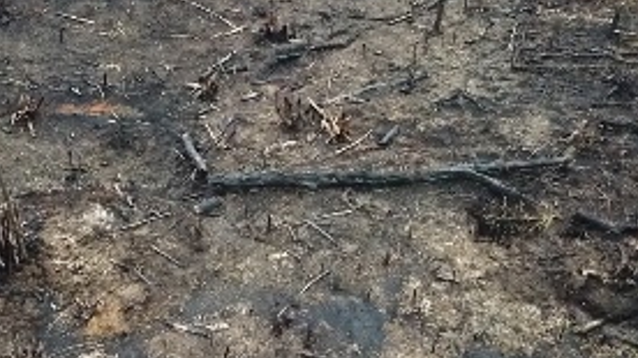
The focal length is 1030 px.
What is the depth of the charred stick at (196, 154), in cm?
927.3
